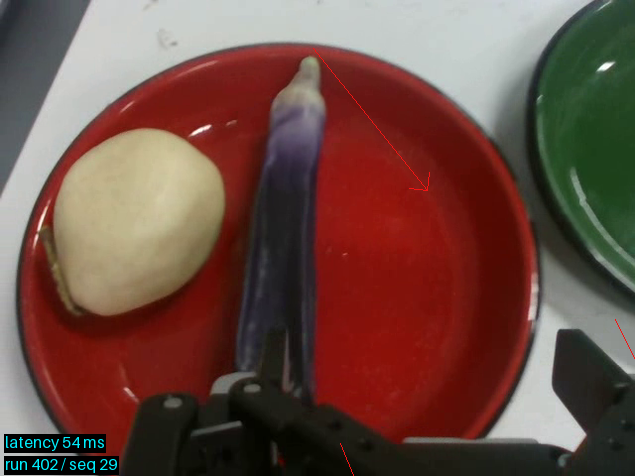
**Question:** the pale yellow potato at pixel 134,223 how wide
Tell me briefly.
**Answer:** Looks like 8.5 cm.

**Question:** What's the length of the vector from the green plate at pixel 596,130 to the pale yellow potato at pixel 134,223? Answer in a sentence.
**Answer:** I'd say 24.8 cm.

